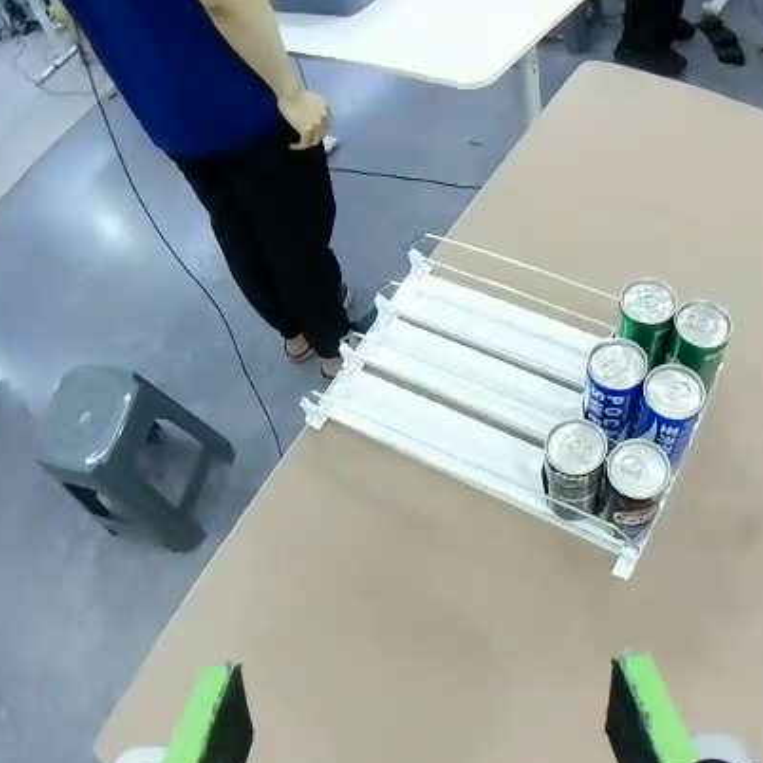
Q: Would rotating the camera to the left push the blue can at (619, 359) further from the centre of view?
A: yes
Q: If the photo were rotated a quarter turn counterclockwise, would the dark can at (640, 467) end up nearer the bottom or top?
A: top
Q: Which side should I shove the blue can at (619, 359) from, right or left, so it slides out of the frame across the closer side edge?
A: left
